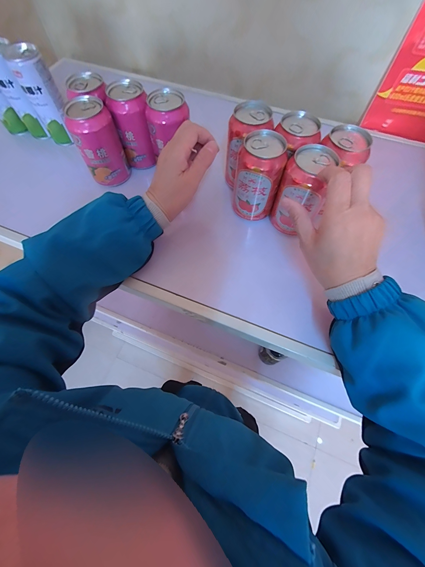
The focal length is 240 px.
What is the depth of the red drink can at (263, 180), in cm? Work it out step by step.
Endpoints: (272, 130), (243, 218)
Actual size: about 13.2 cm
Size in pixels = sqrt((272 - 243)^2 + (218 - 130)^2) = 93 px
Distance from the camera = focal length * actual size / size in pixels = 240 * 13.2 / 93 = 34.1 cm
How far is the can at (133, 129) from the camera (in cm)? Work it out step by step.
Endpoints: (123, 78), (136, 169)
Actual size: about 14.8 cm
Size in pixels = sqrt((136 - 123)^2 + (169 - 78)^2) = 92 px
Distance from the camera = focal length * actual size / size in pixels = 240 * 14.8 / 92 = 38.6 cm
